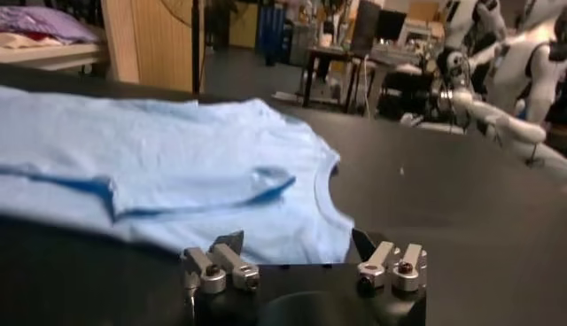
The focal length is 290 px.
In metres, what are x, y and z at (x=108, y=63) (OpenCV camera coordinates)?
(-0.689, -0.408, 1.128)

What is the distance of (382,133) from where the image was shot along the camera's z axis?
546 millimetres

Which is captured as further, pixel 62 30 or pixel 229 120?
pixel 62 30

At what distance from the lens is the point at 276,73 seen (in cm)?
498.1

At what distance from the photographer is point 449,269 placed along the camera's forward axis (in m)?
0.257

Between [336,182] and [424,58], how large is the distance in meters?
2.900

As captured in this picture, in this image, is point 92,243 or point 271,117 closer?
point 92,243

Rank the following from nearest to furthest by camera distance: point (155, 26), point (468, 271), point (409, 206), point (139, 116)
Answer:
point (468, 271) < point (409, 206) < point (139, 116) < point (155, 26)

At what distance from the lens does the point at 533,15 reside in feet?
4.479

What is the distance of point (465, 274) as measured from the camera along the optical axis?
25.4cm

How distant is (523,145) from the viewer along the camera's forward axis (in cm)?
147.9

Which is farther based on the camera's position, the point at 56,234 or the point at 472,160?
the point at 472,160

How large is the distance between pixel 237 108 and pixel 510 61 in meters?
1.535

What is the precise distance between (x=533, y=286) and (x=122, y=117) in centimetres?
53.3

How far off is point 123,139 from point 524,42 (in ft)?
5.812

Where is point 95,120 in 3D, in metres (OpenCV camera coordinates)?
(-0.276, -0.069, 0.420)

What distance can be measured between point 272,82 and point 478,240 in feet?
14.021

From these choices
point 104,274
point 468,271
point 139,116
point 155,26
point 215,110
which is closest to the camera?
point 104,274

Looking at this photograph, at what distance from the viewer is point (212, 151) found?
0.385 m

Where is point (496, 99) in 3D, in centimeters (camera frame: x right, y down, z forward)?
(112.3, -36.2, 153.3)

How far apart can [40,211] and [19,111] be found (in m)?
0.261

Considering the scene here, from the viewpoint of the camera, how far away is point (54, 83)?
55.6 centimetres

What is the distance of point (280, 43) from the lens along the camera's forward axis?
6379 mm
